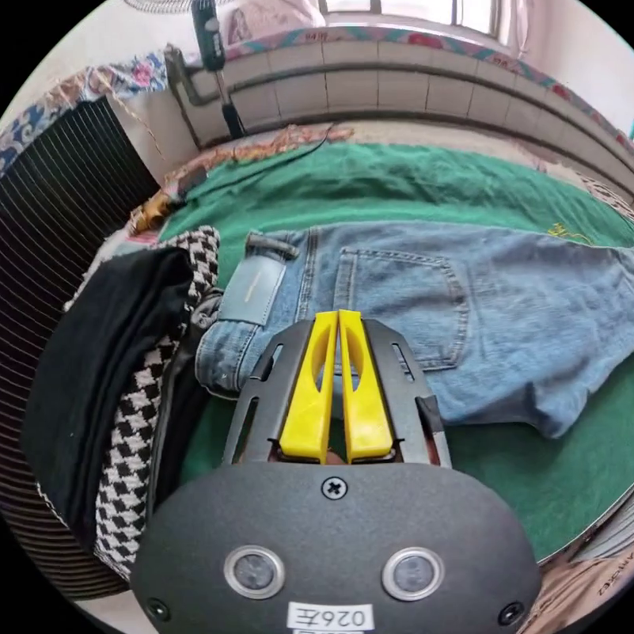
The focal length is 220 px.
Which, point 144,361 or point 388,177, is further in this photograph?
point 388,177

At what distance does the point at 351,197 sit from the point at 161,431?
732 millimetres

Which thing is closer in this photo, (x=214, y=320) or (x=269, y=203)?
(x=214, y=320)

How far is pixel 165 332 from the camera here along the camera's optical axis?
318 millimetres

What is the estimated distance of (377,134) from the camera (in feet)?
2.522

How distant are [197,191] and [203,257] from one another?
49.1cm

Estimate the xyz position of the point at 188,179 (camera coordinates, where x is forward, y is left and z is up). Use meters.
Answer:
(0.786, 0.581, 0.596)

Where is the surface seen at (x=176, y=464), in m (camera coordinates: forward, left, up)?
(0.332, 0.284, -0.283)

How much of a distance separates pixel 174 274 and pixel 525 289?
27.39 inches

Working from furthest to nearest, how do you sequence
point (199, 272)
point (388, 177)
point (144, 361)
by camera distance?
1. point (388, 177)
2. point (199, 272)
3. point (144, 361)

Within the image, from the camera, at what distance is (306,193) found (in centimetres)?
62.0

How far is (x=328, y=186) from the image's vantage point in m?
0.608

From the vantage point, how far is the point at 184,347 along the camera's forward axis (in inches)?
15.02

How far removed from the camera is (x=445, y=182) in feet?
1.820

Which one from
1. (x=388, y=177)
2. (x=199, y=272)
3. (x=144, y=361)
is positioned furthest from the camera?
(x=388, y=177)

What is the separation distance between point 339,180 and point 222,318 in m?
0.532

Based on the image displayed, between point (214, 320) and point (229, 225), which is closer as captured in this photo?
point (214, 320)

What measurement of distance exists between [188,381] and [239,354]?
0.486 ft

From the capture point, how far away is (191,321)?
0.380 metres

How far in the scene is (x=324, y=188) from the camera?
61.0cm

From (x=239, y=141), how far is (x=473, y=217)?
3.987ft

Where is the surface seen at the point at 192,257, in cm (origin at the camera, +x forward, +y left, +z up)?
(41.5, 25.9, 12.1)

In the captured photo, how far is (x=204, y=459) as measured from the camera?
13.70 inches
